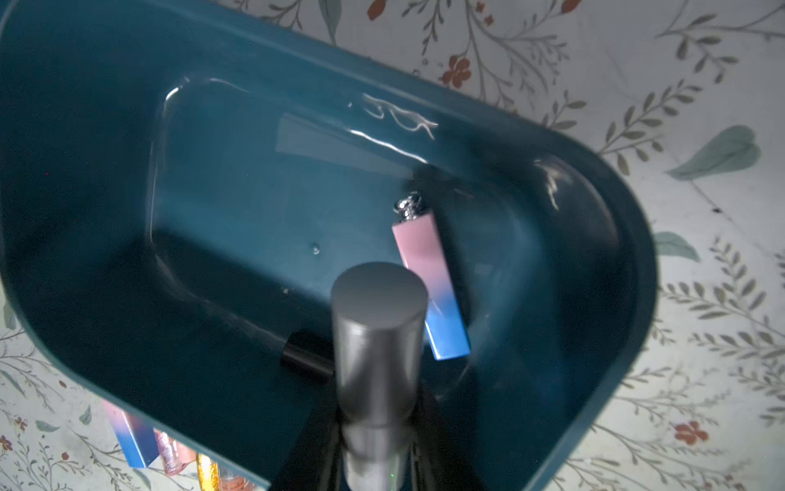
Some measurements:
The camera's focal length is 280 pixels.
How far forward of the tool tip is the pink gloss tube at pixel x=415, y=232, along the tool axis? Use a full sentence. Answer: The along-axis distance from the fingertips to the pink gloss tube at pixel x=415, y=232 works out to 4.8 cm.
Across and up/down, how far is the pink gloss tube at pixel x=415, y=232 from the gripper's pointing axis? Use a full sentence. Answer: The in-plane displacement from the gripper axis to the pink gloss tube at pixel x=415, y=232 amounts to 1.4 cm right and 3.6 cm up.
